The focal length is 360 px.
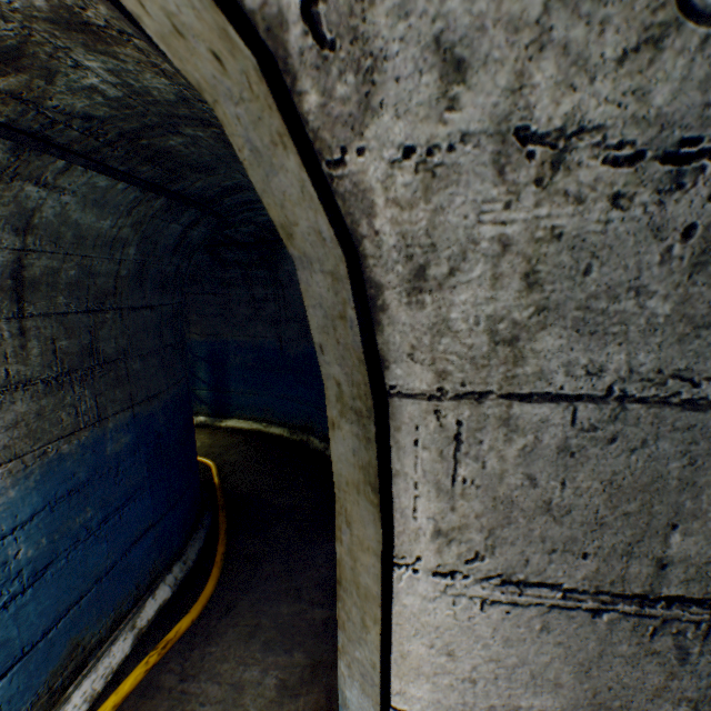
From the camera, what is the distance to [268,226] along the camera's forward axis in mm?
4074

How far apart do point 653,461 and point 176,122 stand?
1.87 meters

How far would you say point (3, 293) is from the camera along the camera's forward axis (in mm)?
1611

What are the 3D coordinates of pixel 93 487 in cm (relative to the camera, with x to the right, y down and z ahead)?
(-159, 80, 216)

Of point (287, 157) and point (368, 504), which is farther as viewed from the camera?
point (368, 504)

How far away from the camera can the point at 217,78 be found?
424mm

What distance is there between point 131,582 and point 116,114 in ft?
9.29

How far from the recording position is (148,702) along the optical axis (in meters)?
2.10

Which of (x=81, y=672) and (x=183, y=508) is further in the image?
(x=183, y=508)

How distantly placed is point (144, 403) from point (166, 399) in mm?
260

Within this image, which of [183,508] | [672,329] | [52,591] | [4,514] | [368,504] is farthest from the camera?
[183,508]

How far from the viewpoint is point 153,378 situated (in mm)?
2689

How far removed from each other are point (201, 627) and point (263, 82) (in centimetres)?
330

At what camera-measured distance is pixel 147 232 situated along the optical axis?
2.29 m

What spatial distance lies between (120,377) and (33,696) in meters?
1.69

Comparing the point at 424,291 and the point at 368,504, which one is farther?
the point at 368,504

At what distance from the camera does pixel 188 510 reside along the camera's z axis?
324cm

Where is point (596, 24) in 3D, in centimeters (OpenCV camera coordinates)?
(22, -31, 33)

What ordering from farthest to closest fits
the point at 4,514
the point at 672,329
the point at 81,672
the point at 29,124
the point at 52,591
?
the point at 81,672, the point at 52,591, the point at 4,514, the point at 29,124, the point at 672,329

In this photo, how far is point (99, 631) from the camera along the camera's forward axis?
2227 millimetres

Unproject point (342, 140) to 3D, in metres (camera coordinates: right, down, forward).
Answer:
(-0.01, -0.25, 0.41)

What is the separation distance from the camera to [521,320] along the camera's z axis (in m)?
0.48

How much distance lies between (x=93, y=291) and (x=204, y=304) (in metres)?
3.87
